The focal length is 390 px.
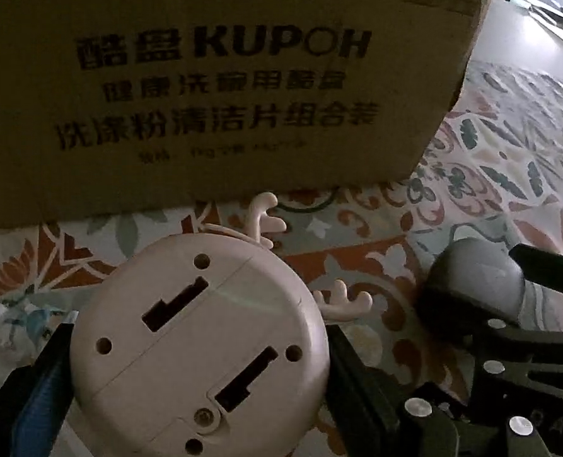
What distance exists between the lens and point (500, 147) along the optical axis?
274mm

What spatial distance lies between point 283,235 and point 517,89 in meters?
0.350

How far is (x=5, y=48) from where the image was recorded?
0.086m

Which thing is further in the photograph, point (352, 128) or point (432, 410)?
point (352, 128)

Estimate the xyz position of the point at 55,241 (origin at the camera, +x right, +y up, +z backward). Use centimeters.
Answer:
(-10.6, -0.6, -16.1)

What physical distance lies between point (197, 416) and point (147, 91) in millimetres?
102

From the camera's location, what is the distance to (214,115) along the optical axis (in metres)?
0.138

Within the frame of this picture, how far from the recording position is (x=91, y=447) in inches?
4.55

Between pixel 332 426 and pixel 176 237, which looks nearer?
pixel 176 237

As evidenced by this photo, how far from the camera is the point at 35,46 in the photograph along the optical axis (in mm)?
90

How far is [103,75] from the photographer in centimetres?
10.9

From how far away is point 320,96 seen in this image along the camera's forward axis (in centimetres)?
14.3

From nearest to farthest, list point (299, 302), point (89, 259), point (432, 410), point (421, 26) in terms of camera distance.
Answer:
point (432, 410) → point (299, 302) → point (421, 26) → point (89, 259)

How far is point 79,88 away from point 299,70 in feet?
0.251

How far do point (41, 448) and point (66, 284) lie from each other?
3.95 inches

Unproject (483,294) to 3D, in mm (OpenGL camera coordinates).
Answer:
(93, -29, -157)

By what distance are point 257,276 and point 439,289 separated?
0.103m

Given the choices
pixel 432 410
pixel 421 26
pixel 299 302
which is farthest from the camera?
pixel 421 26

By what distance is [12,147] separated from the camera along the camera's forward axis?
0.387 ft

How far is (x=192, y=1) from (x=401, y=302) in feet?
0.499

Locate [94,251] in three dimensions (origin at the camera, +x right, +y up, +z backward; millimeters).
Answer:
(-85, -11, -163)

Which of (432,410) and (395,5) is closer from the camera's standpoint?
(432,410)

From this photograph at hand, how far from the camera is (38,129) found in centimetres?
11.6
